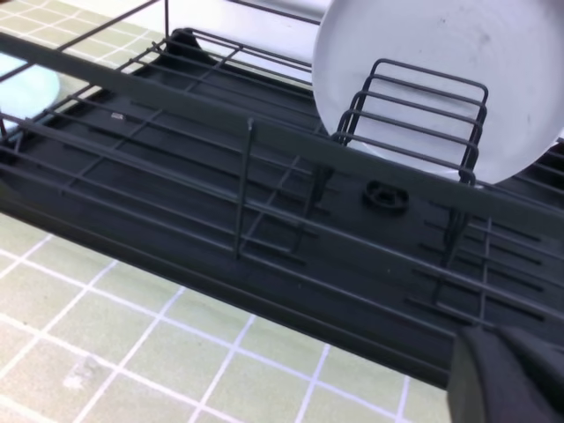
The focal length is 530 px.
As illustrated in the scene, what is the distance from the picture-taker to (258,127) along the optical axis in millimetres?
222

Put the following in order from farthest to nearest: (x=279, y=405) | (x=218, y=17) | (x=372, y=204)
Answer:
1. (x=218, y=17)
2. (x=372, y=204)
3. (x=279, y=405)

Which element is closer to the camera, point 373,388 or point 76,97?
point 373,388

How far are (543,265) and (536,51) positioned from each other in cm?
12.6

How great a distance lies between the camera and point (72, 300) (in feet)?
0.869

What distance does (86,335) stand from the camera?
0.252 meters

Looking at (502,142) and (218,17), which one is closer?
(502,142)

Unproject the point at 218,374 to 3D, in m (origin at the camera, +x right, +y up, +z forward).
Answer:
(-0.025, -0.068, 0.250)

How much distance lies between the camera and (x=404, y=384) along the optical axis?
0.266 meters

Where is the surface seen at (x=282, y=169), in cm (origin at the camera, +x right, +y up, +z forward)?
(0.7, 3.9, 36.5)

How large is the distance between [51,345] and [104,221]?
0.262 feet

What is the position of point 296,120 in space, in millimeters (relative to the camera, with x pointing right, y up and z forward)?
(19, 85, 429)

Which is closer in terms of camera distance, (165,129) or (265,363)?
(265,363)

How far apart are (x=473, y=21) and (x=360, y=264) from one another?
0.492ft

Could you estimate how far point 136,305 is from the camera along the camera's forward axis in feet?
0.886

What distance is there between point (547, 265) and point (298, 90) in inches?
9.53

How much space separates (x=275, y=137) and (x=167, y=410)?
0.125 meters

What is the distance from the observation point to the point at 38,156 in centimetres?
33.5

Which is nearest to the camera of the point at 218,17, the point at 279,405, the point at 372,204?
the point at 279,405

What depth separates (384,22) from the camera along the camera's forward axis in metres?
0.318

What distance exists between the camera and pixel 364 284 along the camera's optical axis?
0.298 meters

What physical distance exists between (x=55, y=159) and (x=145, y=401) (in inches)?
6.87

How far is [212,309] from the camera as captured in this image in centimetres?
27.7
